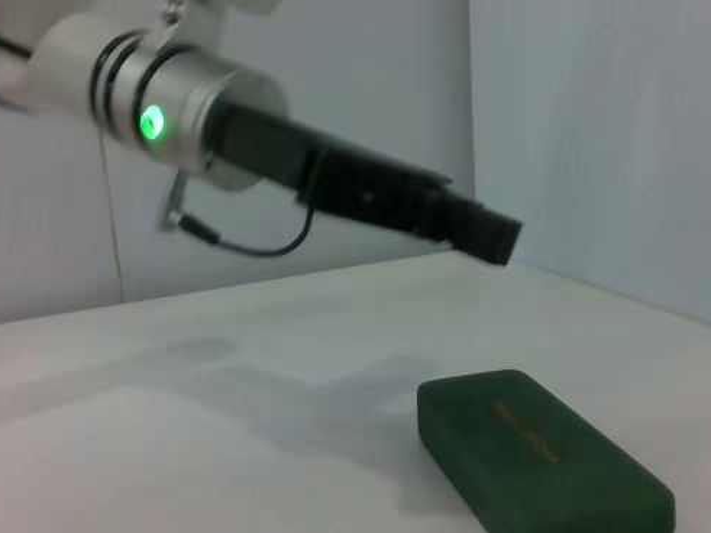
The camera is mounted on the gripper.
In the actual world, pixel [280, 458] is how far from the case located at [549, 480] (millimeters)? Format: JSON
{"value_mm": 152}
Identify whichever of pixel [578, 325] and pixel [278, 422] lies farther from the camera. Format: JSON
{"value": "pixel [578, 325]"}
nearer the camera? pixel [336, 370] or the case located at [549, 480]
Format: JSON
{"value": "case located at [549, 480]"}
